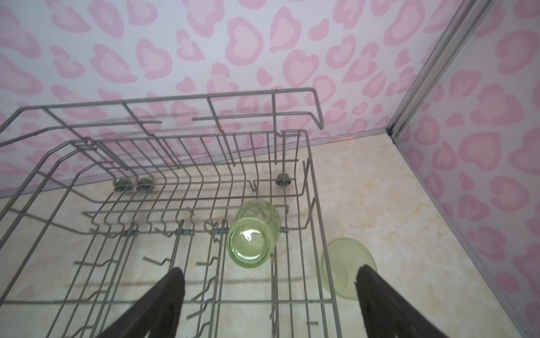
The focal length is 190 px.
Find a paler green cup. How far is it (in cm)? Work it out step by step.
Location: (254, 231)
Edge pixels: (232, 224), (276, 243)
Size in pixels = √((276 − 232)² + (243 − 224)²) = 48 px
Real size ≈ 6.5 cm
Distance from the camera = focal length × real size / size in pixels = 190 × 6.5 / 48 = 25.7 cm
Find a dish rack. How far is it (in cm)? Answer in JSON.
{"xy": [94, 237], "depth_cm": 38.5}
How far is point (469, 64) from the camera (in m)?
0.367
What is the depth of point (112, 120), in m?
0.401
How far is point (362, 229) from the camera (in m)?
0.394
